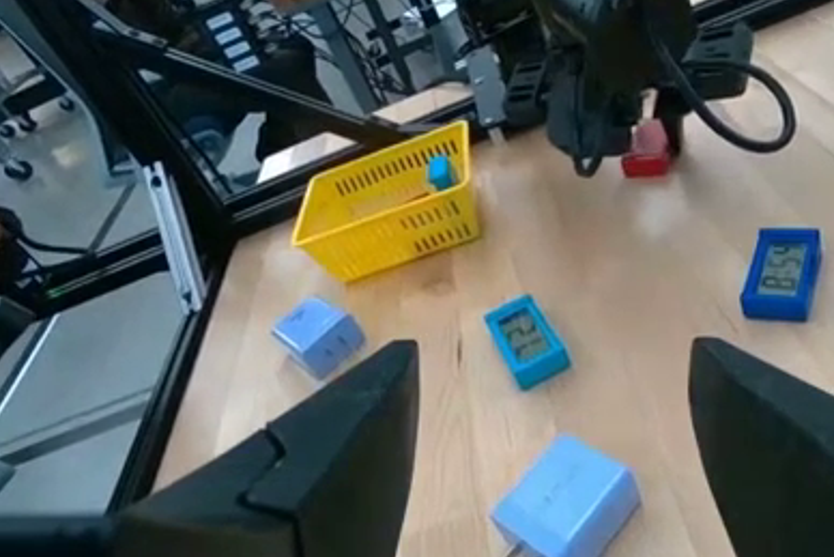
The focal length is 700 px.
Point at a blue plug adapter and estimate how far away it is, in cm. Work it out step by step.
Pixel: (557, 517)
Opposite edges: (516, 486), (603, 552)
Size in pixels = √((603 − 516)² + (552 − 486)²) = 109 px
Actual size ≈ 4.9 cm
Distance from the camera = focal length × actual size ÷ size in pixels = 700 × 4.9 ÷ 109 = 31.5 cm
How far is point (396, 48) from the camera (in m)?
2.79
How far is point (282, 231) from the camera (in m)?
0.71
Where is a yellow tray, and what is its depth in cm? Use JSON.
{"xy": [377, 222], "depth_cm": 53.9}
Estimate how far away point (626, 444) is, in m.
0.36
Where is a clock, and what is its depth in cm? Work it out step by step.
Pixel: (783, 276)
Opposite edges: (751, 266), (814, 279)
Size in pixels = √((814 − 751)² + (279 − 266)²) = 64 px
Actual size ≈ 3.5 cm
Distance from the camera = focal length × actual size ÷ size in pixels = 700 × 3.5 ÷ 64 = 38.3 cm
